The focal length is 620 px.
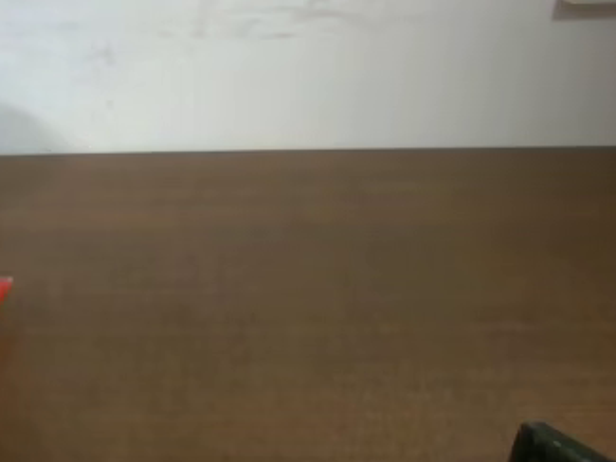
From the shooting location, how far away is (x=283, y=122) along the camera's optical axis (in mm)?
623

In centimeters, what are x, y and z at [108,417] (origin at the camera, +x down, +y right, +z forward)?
(9.8, -10.4, 31.0)

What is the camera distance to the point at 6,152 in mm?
588

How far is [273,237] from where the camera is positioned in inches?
19.00

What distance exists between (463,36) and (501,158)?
0.125 metres

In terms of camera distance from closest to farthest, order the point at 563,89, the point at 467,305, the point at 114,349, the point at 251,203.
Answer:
the point at 114,349, the point at 467,305, the point at 251,203, the point at 563,89

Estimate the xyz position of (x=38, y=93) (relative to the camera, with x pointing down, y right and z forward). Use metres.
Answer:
(-0.134, -0.262, 0.565)

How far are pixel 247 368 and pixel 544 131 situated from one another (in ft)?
1.517

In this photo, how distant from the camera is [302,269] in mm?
446

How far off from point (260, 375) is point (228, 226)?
0.172 meters

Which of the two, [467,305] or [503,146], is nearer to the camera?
[467,305]

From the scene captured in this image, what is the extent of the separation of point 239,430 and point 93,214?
25.7 cm

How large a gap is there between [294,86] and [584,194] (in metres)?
0.277

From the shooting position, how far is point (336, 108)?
62.6 cm

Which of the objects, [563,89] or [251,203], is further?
[563,89]

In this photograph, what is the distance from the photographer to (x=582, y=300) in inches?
17.39

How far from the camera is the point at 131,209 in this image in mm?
503

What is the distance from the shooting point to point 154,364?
34.7 centimetres

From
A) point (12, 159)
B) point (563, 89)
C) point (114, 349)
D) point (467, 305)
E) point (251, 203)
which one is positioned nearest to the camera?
point (114, 349)

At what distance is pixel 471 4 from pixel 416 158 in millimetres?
149

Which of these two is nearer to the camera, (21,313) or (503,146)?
(21,313)

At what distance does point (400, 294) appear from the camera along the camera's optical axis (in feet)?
1.411

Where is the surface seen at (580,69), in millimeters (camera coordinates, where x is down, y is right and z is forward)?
(-159, 262, 648)
